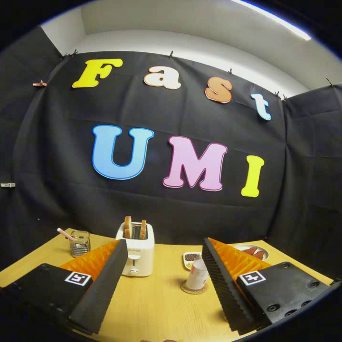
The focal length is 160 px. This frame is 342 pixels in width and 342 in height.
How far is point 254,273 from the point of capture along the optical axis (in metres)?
0.062

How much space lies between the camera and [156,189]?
2.558 ft

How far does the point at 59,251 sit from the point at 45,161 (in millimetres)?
539

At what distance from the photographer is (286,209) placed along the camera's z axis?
3.096 ft

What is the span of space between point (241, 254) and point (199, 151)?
78.0 cm

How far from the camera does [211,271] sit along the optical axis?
0.318 feet

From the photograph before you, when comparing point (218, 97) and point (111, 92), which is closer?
point (111, 92)

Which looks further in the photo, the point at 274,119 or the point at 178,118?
the point at 274,119

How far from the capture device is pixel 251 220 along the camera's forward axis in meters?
0.924

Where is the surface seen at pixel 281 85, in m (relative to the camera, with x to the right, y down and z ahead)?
(1.266, -1.151, 1.163)

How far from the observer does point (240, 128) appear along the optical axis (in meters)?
0.925

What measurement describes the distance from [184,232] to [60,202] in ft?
2.327

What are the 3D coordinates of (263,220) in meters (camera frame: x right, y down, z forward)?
(0.694, 0.421, 0.959)

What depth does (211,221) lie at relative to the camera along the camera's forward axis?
842 millimetres

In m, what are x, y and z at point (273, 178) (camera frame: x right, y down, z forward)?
(0.774, 0.055, 0.988)

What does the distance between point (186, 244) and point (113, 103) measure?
3.304ft

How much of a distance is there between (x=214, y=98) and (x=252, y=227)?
1.049 meters

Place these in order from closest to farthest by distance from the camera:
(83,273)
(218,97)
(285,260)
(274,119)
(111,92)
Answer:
1. (83,273)
2. (285,260)
3. (111,92)
4. (218,97)
5. (274,119)

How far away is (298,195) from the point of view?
88.1 centimetres

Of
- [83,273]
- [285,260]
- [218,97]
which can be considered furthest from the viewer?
[218,97]

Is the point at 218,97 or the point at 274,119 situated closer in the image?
the point at 218,97

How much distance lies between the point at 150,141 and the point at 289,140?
1.156 m

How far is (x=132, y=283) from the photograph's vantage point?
34.8cm
